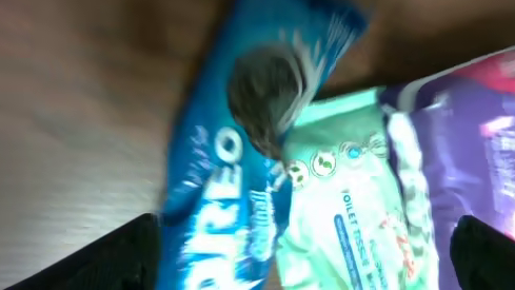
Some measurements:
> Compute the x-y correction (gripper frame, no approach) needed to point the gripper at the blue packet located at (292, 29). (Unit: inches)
0.2 inches left and 1.6 inches up.
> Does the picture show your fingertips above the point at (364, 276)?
Yes.
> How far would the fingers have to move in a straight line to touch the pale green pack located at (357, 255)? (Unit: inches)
~3.5 inches.
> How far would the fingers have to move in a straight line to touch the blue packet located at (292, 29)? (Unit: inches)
~3.3 inches.
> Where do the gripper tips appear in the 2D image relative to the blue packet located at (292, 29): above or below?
Below.
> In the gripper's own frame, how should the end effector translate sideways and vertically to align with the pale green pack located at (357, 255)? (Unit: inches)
1.1 inches right and 2.6 inches down.
